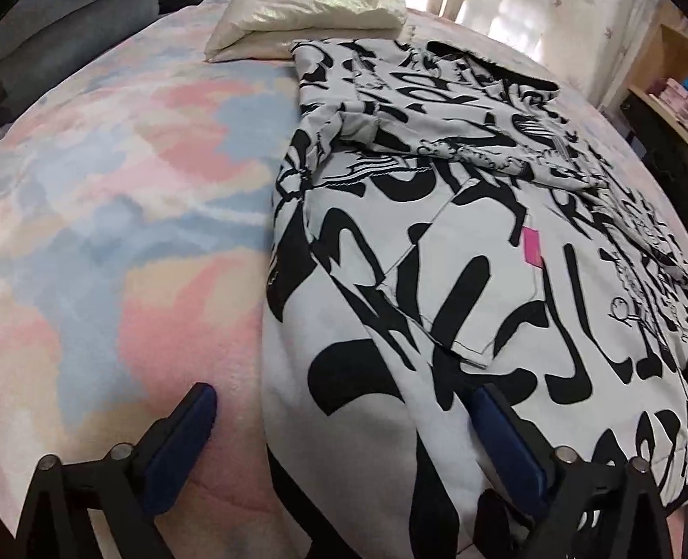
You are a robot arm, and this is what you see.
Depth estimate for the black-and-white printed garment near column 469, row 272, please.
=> 162mm
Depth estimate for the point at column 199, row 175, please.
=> 178mm
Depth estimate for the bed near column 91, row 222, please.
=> 141mm
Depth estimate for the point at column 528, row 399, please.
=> 105mm
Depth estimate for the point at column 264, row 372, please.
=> 101mm
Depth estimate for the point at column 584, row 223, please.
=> 224mm
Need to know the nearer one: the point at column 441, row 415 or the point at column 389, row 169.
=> the point at column 441, row 415
